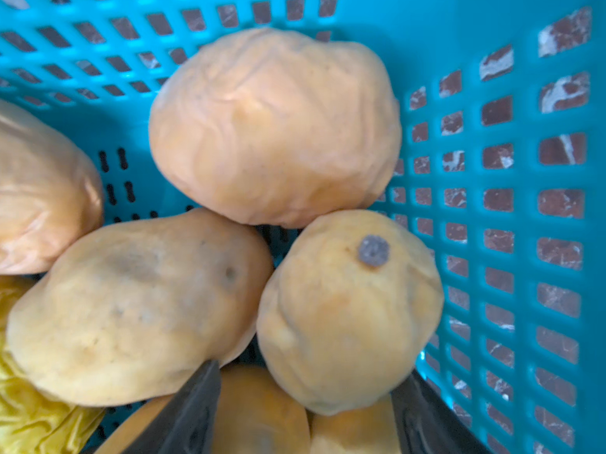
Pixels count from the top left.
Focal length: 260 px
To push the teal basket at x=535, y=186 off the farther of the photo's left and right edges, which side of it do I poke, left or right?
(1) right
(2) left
1
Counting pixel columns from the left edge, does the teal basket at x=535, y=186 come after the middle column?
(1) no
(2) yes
2
